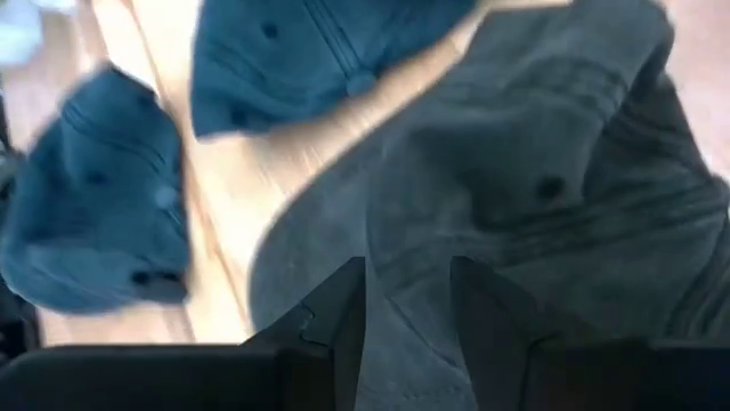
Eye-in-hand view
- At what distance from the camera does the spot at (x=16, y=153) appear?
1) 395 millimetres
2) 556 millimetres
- 1) 395 millimetres
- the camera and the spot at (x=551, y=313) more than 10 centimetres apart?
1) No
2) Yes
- 1) No
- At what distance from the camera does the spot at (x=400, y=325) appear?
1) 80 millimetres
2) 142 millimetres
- 2) 142 millimetres
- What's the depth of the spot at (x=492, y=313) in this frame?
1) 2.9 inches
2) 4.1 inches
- 1) 2.9 inches
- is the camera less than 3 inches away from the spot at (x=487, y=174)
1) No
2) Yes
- 1) No
